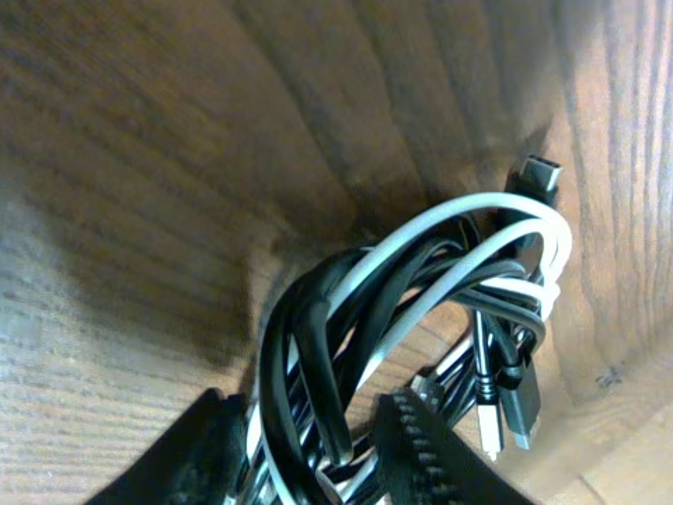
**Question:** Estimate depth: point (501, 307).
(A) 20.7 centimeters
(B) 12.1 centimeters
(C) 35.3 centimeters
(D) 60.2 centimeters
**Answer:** (B)

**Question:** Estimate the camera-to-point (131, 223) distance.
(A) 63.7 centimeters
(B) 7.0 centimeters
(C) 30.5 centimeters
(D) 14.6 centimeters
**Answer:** (B)

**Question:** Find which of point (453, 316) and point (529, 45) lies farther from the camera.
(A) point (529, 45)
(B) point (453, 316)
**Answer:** (B)

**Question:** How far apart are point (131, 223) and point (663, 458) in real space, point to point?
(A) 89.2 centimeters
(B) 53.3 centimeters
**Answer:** (A)

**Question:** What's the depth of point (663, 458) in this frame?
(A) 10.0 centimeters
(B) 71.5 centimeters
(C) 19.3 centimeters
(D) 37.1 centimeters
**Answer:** (B)

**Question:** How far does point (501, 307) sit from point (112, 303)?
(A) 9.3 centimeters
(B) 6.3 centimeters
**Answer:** (A)

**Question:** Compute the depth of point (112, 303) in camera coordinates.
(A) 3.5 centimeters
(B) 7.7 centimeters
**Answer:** (B)

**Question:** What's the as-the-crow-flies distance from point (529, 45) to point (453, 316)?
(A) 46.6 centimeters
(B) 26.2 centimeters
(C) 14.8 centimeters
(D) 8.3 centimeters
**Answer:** (D)

